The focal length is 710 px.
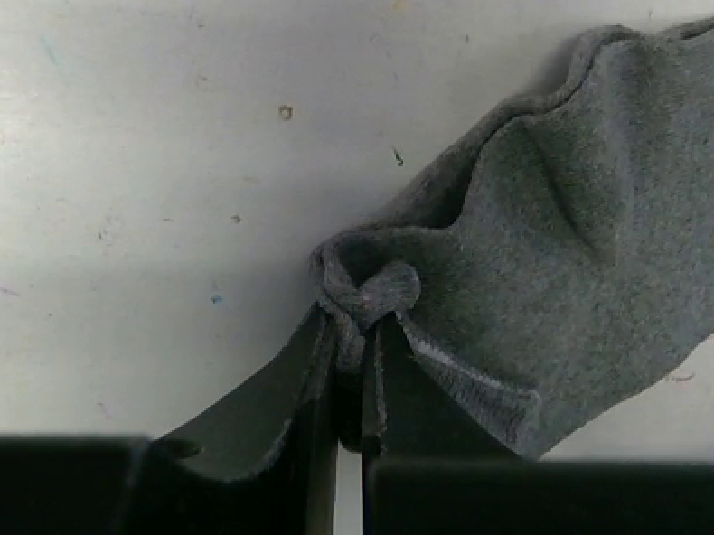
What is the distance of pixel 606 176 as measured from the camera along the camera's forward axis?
155 mm

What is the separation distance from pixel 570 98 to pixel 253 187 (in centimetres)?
7.0

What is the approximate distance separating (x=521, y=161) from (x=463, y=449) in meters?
0.09

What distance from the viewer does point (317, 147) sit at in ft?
0.46

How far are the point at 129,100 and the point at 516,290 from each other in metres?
0.09

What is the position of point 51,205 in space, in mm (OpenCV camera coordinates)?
(-55, -11, 129)

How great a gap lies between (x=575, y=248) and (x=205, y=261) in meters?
0.09

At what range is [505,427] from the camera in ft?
0.59

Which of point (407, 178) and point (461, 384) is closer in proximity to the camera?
point (407, 178)

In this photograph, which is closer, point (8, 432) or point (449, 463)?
point (449, 463)

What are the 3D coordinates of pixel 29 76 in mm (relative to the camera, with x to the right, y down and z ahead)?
(-55, -32, 120)

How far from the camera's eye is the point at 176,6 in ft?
0.40

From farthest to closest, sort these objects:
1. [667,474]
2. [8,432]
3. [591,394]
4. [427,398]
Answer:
[591,394], [8,432], [427,398], [667,474]

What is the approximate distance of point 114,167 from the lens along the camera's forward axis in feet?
0.43

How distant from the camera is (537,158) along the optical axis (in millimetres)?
154

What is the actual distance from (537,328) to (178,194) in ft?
0.30

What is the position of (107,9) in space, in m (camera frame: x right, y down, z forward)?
(-0.042, -0.044, 0.120)

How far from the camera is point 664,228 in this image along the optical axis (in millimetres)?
174

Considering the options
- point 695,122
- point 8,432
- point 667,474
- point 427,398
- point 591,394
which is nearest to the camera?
point 667,474

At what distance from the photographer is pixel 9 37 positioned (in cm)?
11.7

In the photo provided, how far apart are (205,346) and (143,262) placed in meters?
0.02

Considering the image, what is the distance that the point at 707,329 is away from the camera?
19.4 cm

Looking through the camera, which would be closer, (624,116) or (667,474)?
(667,474)
